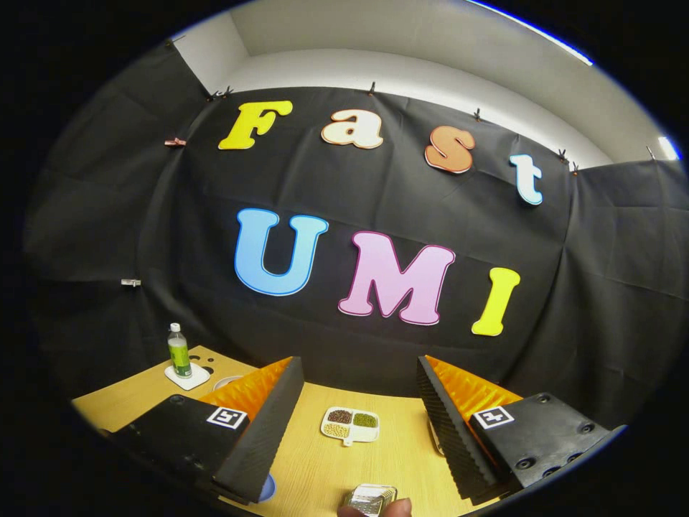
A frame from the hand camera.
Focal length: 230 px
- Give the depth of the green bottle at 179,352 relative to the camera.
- About 53.1 cm.
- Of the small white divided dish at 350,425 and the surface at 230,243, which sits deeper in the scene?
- The surface at 230,243.
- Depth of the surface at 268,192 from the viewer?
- About 76.4 cm.
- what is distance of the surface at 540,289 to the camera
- About 69.1 cm.
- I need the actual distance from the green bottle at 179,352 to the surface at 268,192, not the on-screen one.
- About 66.9 cm.
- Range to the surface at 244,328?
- About 79.0 cm.
